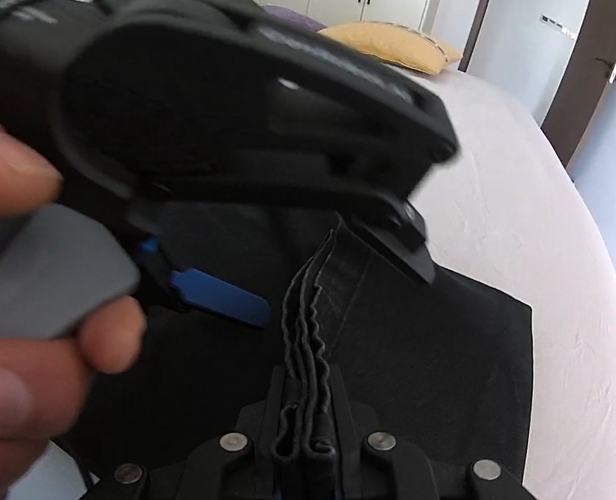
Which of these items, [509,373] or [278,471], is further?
[509,373]

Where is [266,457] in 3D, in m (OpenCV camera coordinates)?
(-0.010, 0.052, 0.076)

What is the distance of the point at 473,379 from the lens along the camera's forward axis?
0.159 meters

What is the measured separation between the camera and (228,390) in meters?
0.149

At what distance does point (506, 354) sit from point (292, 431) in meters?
0.147

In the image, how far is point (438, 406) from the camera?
0.495 ft

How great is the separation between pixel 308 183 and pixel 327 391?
0.061 metres

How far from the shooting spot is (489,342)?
175mm

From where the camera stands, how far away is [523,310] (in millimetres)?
211

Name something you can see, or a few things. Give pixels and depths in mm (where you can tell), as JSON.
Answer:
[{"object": "bed", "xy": [575, 288]}, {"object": "black pants", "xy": [444, 362], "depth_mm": 164}]

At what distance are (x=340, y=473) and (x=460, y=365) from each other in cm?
11.8

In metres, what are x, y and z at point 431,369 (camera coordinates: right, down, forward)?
(0.063, 0.059, 0.162)

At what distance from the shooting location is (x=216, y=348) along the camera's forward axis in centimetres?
16.1

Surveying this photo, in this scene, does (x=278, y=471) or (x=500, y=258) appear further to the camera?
(x=500, y=258)

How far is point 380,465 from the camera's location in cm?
7.1

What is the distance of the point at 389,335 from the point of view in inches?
6.71

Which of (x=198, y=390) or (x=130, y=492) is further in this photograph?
(x=198, y=390)

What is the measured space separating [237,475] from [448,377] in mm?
126
